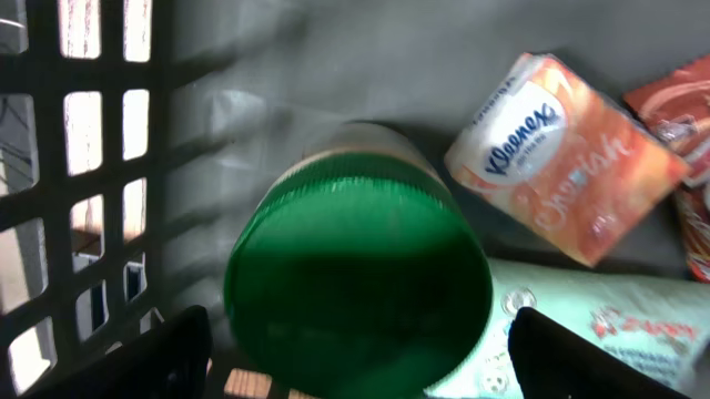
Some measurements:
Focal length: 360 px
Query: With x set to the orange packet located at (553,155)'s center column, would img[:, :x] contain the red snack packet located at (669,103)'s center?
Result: No.
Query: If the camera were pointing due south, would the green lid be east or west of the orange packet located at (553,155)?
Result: East.
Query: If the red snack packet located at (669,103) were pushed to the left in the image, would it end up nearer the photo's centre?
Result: Yes.
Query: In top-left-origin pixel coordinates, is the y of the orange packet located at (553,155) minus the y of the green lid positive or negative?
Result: Negative.
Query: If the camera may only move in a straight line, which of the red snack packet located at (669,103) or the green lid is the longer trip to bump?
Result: The red snack packet.
